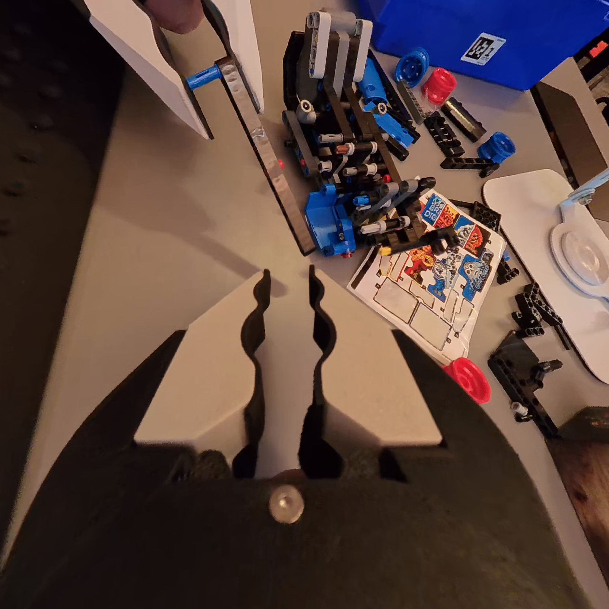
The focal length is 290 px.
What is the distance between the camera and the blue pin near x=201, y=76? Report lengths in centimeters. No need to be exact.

Estimated at 13 centimeters.

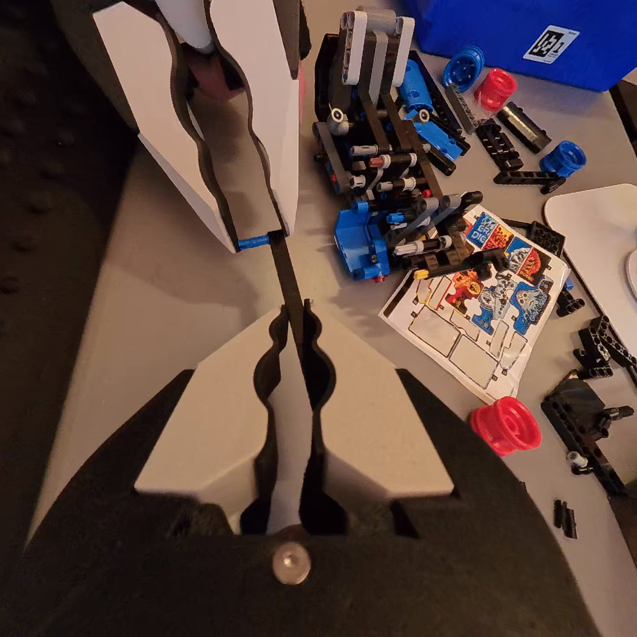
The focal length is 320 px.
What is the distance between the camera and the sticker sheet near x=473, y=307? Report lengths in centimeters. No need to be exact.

Estimated at 25 centimeters.

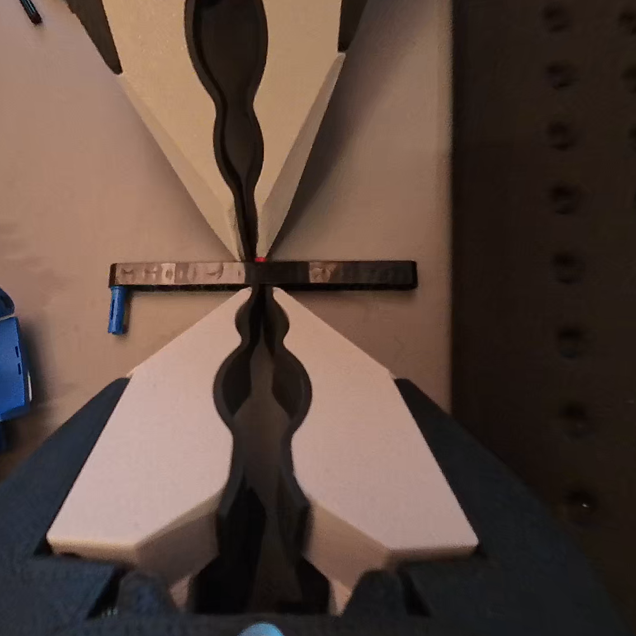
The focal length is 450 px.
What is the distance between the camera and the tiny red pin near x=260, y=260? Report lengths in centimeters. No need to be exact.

Estimated at 15 centimeters.

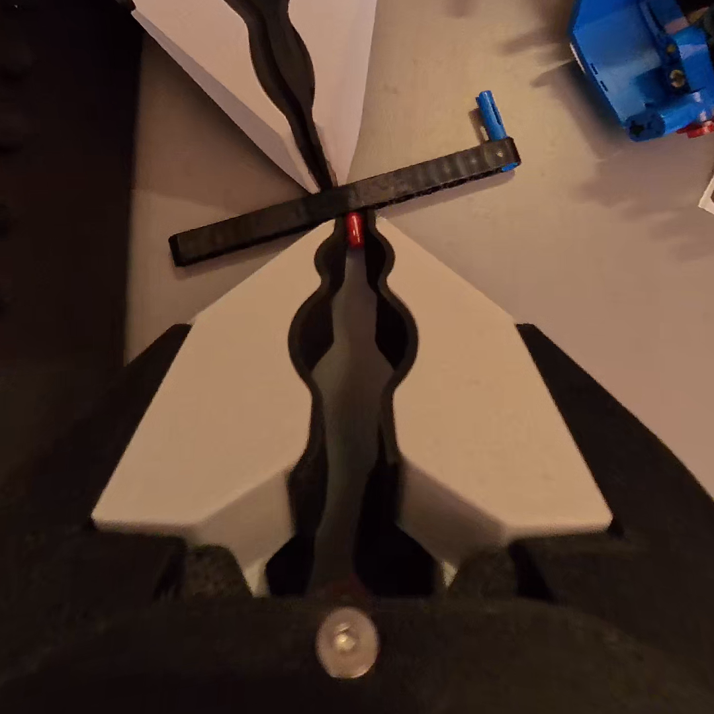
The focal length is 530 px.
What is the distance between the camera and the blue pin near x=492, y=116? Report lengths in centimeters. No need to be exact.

Estimated at 15 centimeters.

